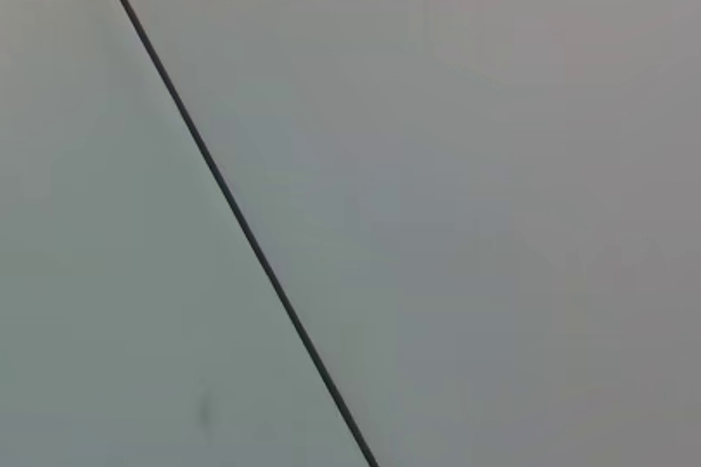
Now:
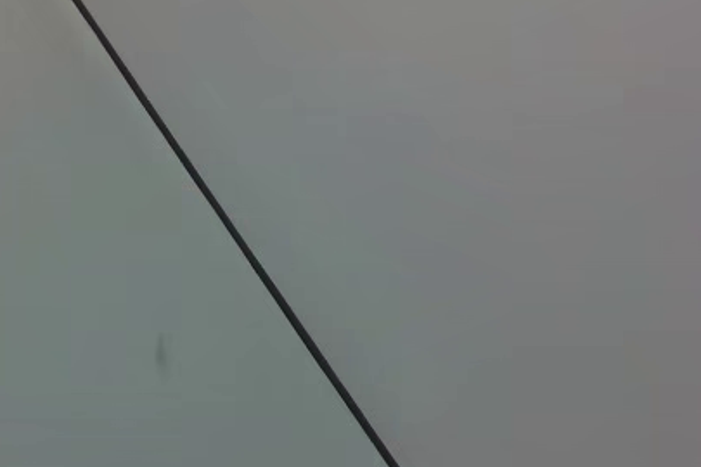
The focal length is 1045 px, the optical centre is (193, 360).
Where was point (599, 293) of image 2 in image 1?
[639, 404]
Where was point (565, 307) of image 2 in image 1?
[603, 414]
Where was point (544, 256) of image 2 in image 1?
[588, 362]
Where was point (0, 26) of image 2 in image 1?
[82, 83]
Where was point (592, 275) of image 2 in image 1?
[633, 386]
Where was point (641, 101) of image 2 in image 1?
[697, 219]
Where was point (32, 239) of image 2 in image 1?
[92, 292]
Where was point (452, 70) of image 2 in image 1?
[514, 169]
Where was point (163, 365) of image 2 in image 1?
[207, 429]
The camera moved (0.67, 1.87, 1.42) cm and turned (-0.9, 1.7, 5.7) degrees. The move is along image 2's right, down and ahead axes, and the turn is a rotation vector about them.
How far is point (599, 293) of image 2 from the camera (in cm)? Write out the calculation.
Same point in image 1: (639, 404)
Lens distortion: small
With the camera's turn undone = (639, 404) rotated by (0.9, -1.7, -5.7) degrees = (604, 345)
Disparity in y = 345 - 293 = 52 px
Pixels from centre = 345 - 360 = -15 px
Depth = (focal length × move down - pixels from centre × move ahead) / disparity = (1045 × 1.87 - (-15) × 1.42) / 52 = (1954.15 - (-21.3)) / 52 = 1975.45 / 52 = 38.0 cm
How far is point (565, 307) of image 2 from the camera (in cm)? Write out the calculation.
Same point in image 1: (603, 414)
Lens distortion: small
With the camera's turn undone = (603, 414) rotated by (0.9, -1.7, -5.7) degrees = (570, 358)
Disparity in y = 358 - 307 = 51 px
Pixels from centre = 358 - 360 = -2 px
Depth = (focal length × move down - pixels from centre × move ahead) / disparity = (1045 × 1.87 - (-2) × 1.42) / 51 = (1954.15 - (-2.84)) / 51 = 1956.99 / 51 = 38.4 cm
